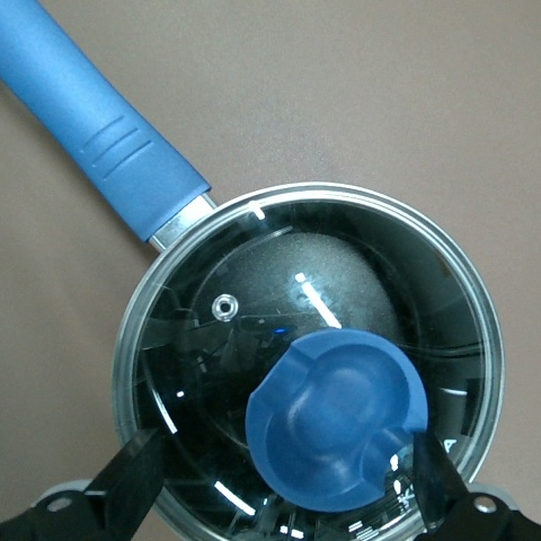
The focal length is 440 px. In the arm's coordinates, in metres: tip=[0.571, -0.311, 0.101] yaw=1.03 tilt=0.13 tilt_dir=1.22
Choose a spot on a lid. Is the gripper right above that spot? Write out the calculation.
Lid: pixel (286, 264)
Where the gripper would land: (289, 440)
Gap right in the image ≈ 0.006 m
Gap up in the image ≈ 0.063 m
Image right, in the arm's axes = (cos(yaw), sin(yaw)) = (cos(1.03), sin(1.03)) = (0.515, 0.857)
Image up, in the arm's axes = (-sin(yaw), cos(yaw)) = (-0.857, 0.515)
Move = gap right · image right + gap up · image up = 0.006 · (0.515, 0.857) + 0.063 · (-0.857, 0.515) = (-0.051, 0.038) m
New position = tip + move = (0.571, -0.311) + (-0.051, 0.038) = (0.520, -0.273) m
Distance to move = √((-0.051)² + 0.038²) = 0.064 m
Lined up (within 0.02 m)? 0.064 ≥ 0.02, so no
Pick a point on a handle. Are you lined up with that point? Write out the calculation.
Handle: pixel (147, 180)
Where the gripper would land: (289, 440)
Gap right in the image ≈ -0.054 m
Gap up in the image ≈ 0.102 m
Image right, in the arm's axes = (cos(yaw), sin(yaw)) = (cos(1.03), sin(1.03)) = (0.515, 0.857)
Image up, in the arm's axes = (-sin(yaw), cos(yaw)) = (-0.857, 0.515)
Move = gap right · image right + gap up · image up = -0.054 · (0.515, 0.857) + 0.102 · (-0.857, 0.515) = (-0.115, 0.006) m
New position = tip + move = (0.571, -0.311) + (-0.115, 0.006) = (0.456, -0.305) m
Distance to move = √((-0.115)² + 0.006²) = 0.115 m
Lined up (within 0.02 m)? 0.115 ≥ 0.02, so no
